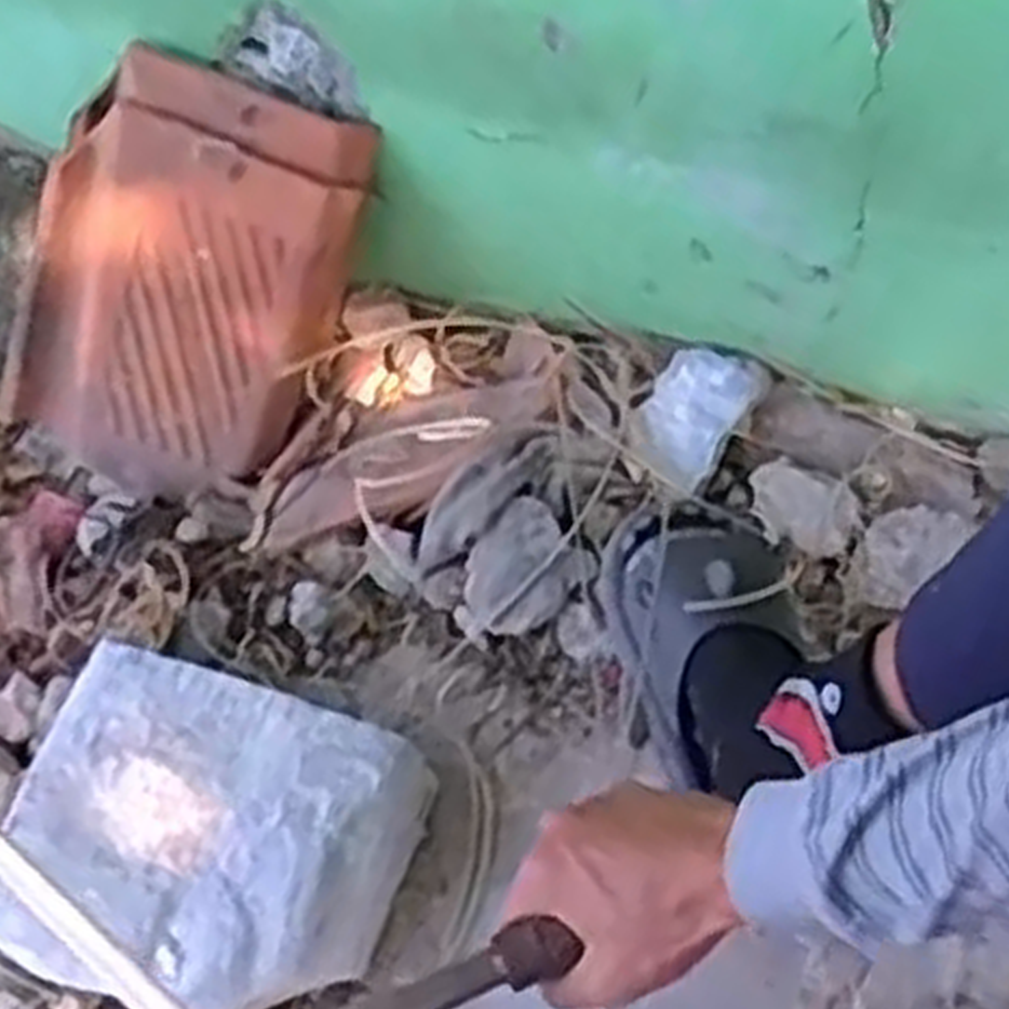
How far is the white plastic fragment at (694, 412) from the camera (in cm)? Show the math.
Edge pixels: (743, 356), (662, 479)
True size ≈ 10.9 cm
Apparent size = √((743 − 662)² + (479 − 356)²) = 147 px
Focal length ≈ 1480 px
Depth = focal length × true size / apparent size = 1480 × 10.9 / 147 = 109.7 cm
